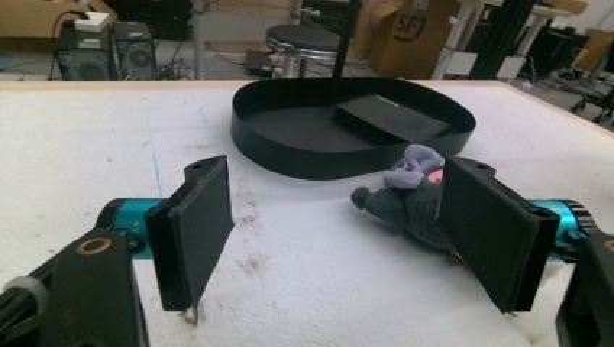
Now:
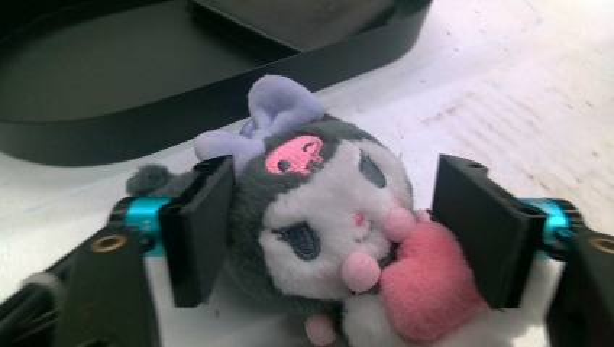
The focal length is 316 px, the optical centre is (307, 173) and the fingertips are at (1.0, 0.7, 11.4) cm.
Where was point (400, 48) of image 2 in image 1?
[457, 149]
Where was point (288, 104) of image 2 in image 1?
[427, 157]
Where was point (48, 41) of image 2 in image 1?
[259, 117]
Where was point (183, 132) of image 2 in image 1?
[352, 171]
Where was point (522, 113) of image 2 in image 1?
[532, 191]
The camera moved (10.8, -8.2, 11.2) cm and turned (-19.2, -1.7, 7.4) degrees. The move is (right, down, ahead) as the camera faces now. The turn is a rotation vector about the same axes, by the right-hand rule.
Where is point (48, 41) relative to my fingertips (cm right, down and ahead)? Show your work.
In image 1: (259, 117)
Lens distortion: small
Corrected for the turn = (259, 117) rotated by (19.2, 1.7, -7.4) degrees = (248, 4)
Parallax in x = 248 - 48 = 200 px
Pixels from centre = 248 - 307 = -59 px
Depth = (focal length * move right - pixels from centre * move ahead) / parallax = (316 * 10.8 - (-59) * 11.2) / 200 = (3412.8 - (-660.8)) / 200 = 4073.6 / 200 = 20.4 cm
Right of the camera ≈ -16.9 cm
Down from the camera ≈ -8.7 cm
Offset = (right, down, depth) - fingertips = (-16.9, -8.7, 20.4) - (1.0, 0.7, 11.4) = (-17.9, -9.4, 9.0) cm
Is that point where the fingertips would close? no
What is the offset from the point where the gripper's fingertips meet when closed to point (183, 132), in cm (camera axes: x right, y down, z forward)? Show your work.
In image 1: (352, 171)
Lens distortion: small
Corrected for the turn = (352, 171) rotated by (19.2, 1.7, -7.4) degrees = (357, 54)
Parallax in x = 357 - 183 = 174 px
Pixels from centre = 357 - 307 = 50 px
Depth = (focal length * move right - pixels from centre * move ahead) / parallax = (316 * 10.8 - 50 * 11.2) / 174 = (3412.8 - 560) / 174 = 2852.8 / 174 = 16.4 cm
Right of the camera = (x - centre x) * depth / focal length = (183 - 307) * 16.4 / 316 = -6.4 cm
Down from the camera = (y - centre y) * depth / focal length = (132 - 173) * 16.4 / 316 = -2.1 cm
Offset = (right, down, depth) - fingertips = (-6.4, -2.1, 16.4) - (1.0, 0.7, 11.4) = (-7.4, -2.8, 5.0) cm
Is that point where the fingertips would close? no
